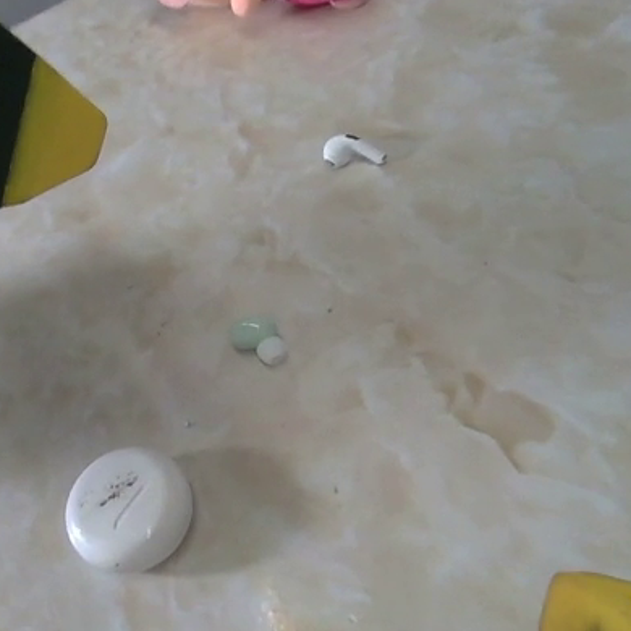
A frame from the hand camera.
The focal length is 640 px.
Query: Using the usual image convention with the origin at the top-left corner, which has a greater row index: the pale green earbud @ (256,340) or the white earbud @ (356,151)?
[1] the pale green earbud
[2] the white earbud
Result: 1
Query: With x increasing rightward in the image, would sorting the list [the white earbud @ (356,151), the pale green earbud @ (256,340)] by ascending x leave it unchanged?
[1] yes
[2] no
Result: 2
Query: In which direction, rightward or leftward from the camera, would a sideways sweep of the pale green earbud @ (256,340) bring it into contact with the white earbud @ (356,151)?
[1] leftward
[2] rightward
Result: 2
